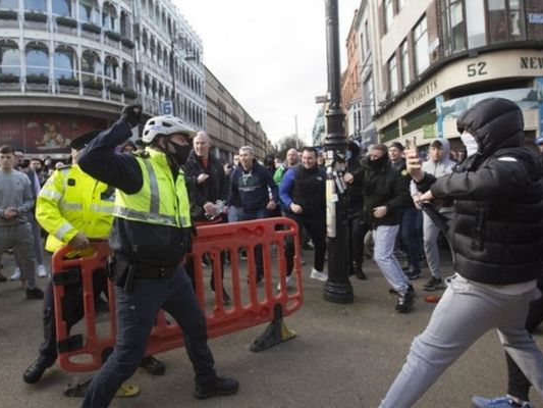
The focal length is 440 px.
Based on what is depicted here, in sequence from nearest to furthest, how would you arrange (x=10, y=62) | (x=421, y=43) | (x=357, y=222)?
(x=357, y=222)
(x=421, y=43)
(x=10, y=62)

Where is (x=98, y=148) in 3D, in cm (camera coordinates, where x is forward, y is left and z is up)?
(249, 98, 31)

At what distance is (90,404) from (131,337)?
17.8 inches

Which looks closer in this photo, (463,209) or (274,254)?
(463,209)

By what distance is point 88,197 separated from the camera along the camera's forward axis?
371 cm

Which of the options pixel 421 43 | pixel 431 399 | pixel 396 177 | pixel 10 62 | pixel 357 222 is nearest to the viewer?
pixel 431 399

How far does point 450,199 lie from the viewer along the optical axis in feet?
8.33

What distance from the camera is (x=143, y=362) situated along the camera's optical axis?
3700 millimetres

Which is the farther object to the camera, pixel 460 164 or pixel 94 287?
pixel 94 287

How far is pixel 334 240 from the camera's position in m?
5.41

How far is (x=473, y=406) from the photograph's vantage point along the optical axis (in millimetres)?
2967

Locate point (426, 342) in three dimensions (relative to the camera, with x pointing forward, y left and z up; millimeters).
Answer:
(2353, -826, -736)

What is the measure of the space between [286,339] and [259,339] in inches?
12.8

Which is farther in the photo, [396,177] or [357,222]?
[357,222]

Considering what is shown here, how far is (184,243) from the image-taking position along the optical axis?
290cm

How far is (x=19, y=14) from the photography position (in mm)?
26392

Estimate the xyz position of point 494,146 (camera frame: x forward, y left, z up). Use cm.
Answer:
(235, -119, 31)

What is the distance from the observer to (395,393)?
233cm

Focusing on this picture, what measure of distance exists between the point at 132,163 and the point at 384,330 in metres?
3.09

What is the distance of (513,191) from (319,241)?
13.9 feet

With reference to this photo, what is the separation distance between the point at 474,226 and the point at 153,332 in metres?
2.49

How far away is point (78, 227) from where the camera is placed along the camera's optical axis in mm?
3676

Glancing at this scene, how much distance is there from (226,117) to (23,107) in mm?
52626
